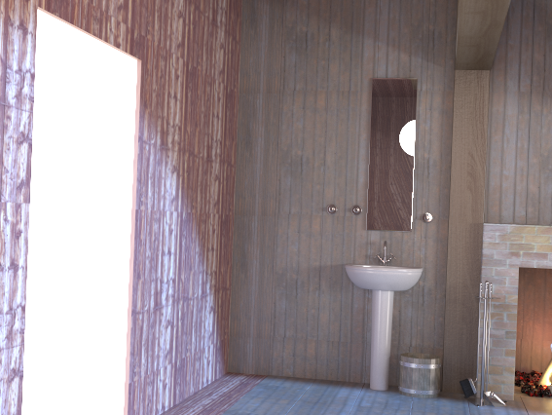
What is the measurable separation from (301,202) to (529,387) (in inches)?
90.5

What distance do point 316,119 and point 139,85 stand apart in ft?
7.65

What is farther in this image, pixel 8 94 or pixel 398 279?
pixel 398 279

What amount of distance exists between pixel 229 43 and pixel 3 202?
361cm

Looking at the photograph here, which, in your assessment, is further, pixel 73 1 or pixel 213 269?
pixel 213 269

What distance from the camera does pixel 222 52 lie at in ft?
21.6

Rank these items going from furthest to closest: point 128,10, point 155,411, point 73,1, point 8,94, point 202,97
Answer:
point 202,97, point 155,411, point 128,10, point 73,1, point 8,94

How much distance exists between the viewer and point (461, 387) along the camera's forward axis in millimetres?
6629

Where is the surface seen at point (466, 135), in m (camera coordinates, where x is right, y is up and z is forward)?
(1.45, 0.54, 6.66)

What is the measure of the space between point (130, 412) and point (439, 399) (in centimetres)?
246

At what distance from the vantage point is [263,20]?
23.2 ft

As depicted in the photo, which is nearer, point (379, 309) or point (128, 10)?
point (128, 10)

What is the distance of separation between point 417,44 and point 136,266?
10.3 feet

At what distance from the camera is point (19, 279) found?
3.62 meters

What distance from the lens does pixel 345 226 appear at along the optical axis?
692 centimetres

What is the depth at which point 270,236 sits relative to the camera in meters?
7.03

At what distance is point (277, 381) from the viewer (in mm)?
6747

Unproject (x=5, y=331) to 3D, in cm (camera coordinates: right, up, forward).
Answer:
(-112, -51, 352)

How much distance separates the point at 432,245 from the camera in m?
6.78

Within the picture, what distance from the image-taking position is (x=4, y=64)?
3.44 m

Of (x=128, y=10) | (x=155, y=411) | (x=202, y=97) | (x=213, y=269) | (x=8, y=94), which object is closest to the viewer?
(x=8, y=94)

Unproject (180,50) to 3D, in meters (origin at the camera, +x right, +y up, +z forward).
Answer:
(-0.62, 1.02, 5.61)

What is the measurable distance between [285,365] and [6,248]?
3838 mm
